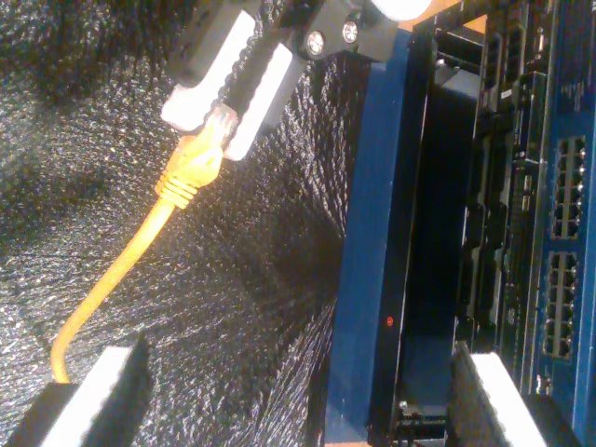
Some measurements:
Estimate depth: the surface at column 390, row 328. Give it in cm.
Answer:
Approximately 68.0 cm.
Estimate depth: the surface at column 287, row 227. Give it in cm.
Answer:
Approximately 59.1 cm.
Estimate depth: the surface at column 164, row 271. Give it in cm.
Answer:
Approximately 52.7 cm.
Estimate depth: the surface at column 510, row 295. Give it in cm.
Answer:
Approximately 50.8 cm.
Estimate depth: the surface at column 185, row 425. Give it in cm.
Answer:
Approximately 53.2 cm.
